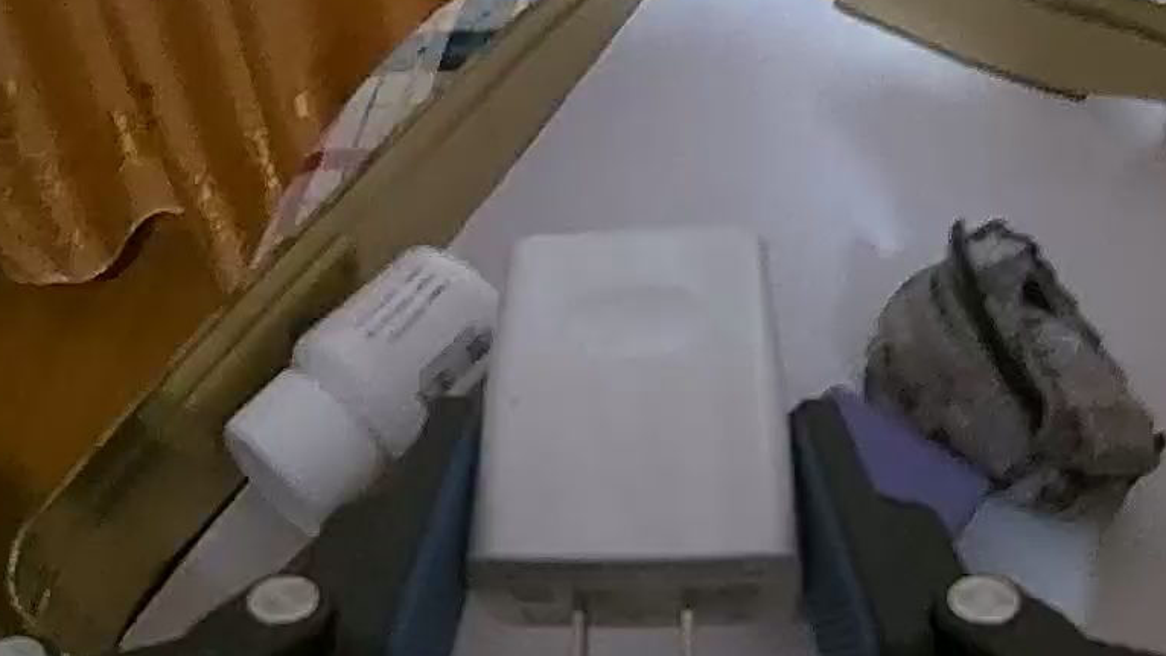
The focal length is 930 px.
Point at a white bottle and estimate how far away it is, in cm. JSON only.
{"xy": [366, 384], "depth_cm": 16.0}
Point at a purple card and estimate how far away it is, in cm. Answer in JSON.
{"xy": [914, 460], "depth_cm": 16.6}
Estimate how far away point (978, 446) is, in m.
0.168
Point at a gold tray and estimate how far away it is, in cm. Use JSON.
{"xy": [187, 376], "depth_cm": 15.1}
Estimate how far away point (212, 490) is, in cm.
15.7
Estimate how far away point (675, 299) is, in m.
0.123
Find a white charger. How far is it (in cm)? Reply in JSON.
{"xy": [632, 429], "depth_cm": 10.9}
